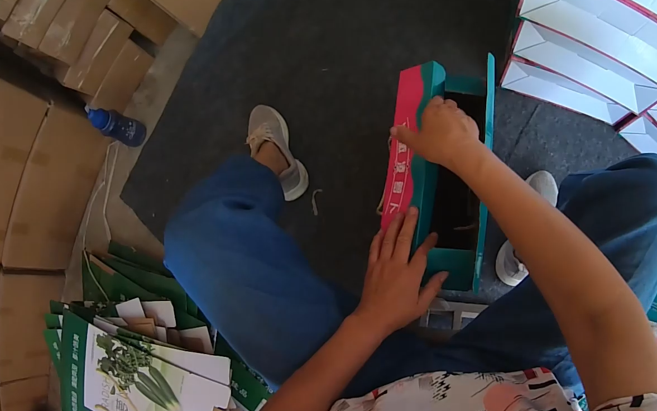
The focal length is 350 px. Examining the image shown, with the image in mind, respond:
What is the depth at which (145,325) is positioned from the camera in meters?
0.654

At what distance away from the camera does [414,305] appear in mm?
397

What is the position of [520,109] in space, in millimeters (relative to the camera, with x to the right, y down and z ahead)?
(438, -224, 684)

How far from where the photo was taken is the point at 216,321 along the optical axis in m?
0.379

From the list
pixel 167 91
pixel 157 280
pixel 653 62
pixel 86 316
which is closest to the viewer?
pixel 653 62

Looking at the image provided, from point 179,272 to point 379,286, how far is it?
0.790ft

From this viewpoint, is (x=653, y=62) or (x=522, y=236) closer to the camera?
(x=522, y=236)

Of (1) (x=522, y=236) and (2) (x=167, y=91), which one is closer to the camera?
(1) (x=522, y=236)

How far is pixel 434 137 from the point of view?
36.4cm

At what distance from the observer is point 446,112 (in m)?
0.377

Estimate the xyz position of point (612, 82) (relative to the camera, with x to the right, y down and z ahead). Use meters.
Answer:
(0.555, -0.247, 0.475)

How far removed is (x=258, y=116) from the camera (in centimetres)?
80.4

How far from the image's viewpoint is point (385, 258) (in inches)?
16.75

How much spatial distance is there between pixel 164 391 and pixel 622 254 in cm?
82.9

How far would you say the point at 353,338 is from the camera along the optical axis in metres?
0.385

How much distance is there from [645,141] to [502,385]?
0.731 metres

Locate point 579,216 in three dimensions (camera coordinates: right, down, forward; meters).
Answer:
(0.290, 0.014, 0.322)

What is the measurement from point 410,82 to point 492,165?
0.239 metres

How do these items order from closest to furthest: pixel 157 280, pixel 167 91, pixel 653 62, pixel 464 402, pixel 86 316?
pixel 464 402 → pixel 653 62 → pixel 86 316 → pixel 157 280 → pixel 167 91

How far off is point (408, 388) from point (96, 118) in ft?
3.123

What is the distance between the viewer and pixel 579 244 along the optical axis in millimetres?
228

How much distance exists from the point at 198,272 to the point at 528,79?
740mm
